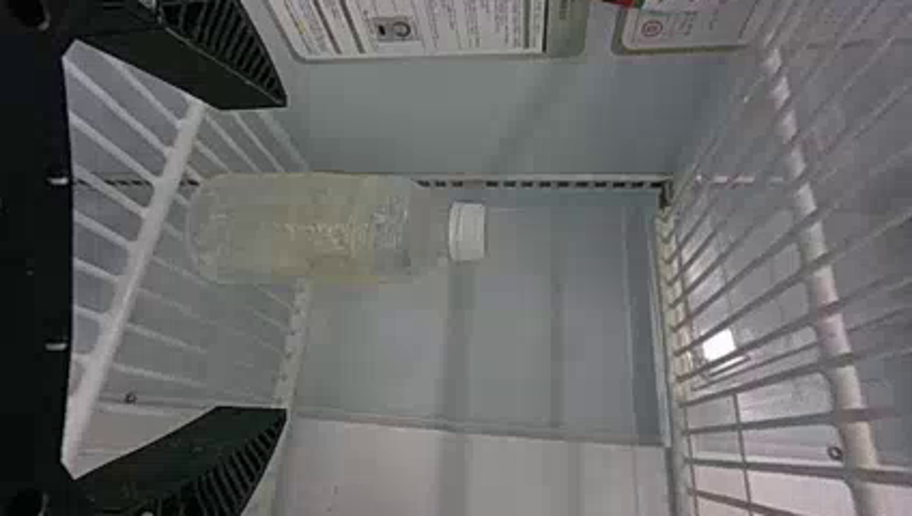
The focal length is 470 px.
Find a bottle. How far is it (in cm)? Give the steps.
Location: (330, 228)
Edge pixels: (186, 227), (485, 227)
Span in the image = 485 − 186 = 299 px
Actual span ≈ 15.6 cm
Depth = focal length × actual span ÷ span in the image = 470 × 15.6 ÷ 299 = 24.5 cm
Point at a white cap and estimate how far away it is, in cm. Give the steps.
Location: (467, 211)
Edge pixels: (467, 203), (467, 259)
Span in the image = 259 − 203 = 56 px
Actual span ≈ 2.8 cm
Depth = focal length × actual span ÷ span in the image = 470 × 2.8 ÷ 56 = 23.5 cm
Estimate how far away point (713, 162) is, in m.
0.265
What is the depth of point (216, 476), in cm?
14.0
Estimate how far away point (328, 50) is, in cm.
26.5
